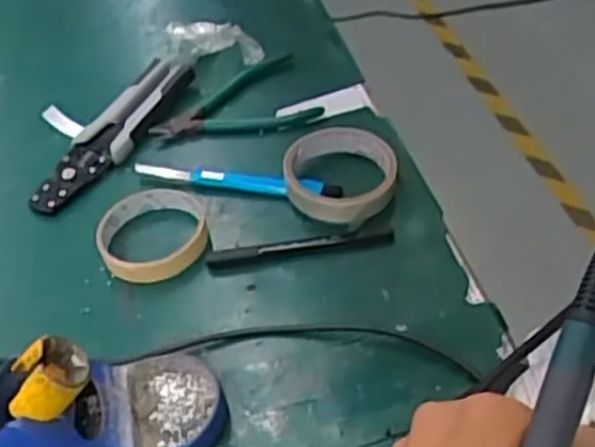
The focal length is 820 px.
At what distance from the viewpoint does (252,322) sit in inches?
22.22

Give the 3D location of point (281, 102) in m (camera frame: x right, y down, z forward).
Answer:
(-0.014, -0.107, 0.723)

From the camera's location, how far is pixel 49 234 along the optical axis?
0.652 meters

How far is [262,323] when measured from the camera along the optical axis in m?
0.563

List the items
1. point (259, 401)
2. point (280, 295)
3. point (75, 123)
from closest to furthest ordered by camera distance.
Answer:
point (259, 401) → point (280, 295) → point (75, 123)

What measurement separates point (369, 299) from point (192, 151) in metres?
0.228

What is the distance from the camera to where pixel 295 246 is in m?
0.599

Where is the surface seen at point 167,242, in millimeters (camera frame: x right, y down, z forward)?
(-104, 15, 650)

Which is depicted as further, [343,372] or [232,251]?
[232,251]

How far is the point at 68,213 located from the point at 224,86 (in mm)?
196

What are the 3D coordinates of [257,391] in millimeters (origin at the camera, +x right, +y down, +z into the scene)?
(-25, 108, 526)

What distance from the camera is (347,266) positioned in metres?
0.586

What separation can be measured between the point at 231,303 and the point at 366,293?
0.315 ft

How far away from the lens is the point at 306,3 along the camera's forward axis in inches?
32.70

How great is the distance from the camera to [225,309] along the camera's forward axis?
0.577 meters

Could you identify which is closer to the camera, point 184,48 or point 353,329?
point 353,329

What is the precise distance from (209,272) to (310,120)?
0.178 m

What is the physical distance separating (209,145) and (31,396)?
314 millimetres

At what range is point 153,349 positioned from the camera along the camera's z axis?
0.560 m

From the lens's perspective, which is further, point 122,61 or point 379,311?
point 122,61

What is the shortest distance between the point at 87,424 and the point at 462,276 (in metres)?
0.267

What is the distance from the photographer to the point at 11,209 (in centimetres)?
67.0

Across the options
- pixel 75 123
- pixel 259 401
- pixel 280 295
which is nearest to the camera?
pixel 259 401
